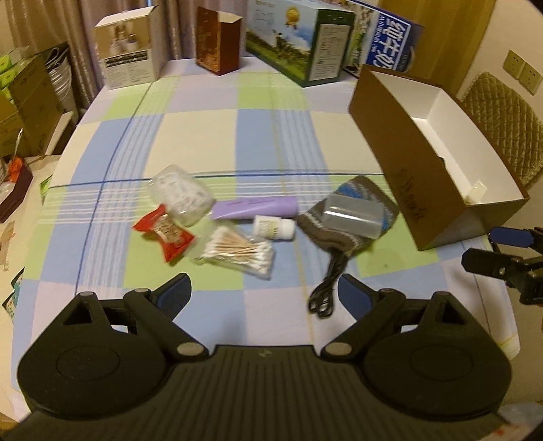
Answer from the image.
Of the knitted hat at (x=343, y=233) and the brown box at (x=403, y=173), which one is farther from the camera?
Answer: The brown box.
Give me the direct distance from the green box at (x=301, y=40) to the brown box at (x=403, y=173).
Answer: 35.3cm.
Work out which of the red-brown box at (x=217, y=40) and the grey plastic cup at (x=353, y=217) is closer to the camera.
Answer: The grey plastic cup.
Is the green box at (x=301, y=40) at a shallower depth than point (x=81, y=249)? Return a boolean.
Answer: False
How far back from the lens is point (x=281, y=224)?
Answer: 30.0cm.
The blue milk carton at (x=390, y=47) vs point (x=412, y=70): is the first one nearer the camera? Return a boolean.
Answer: True
